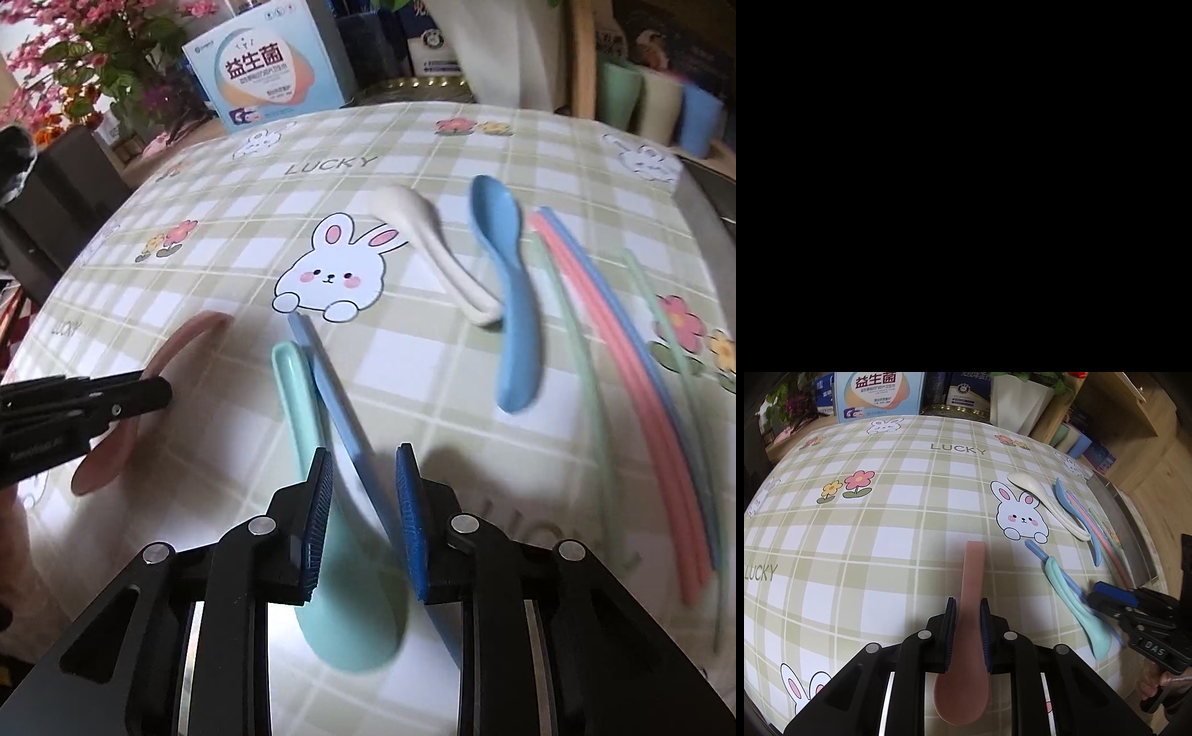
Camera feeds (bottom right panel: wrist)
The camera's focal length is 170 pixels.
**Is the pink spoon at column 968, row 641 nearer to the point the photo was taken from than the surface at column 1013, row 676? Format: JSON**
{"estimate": false}

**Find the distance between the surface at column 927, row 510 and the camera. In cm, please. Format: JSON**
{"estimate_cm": 16.8}

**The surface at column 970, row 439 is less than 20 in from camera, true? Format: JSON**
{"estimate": true}

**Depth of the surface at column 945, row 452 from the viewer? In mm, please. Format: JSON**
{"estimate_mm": 228}

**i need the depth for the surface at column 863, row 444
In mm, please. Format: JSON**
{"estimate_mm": 209}

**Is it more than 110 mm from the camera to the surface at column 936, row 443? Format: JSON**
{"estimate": true}

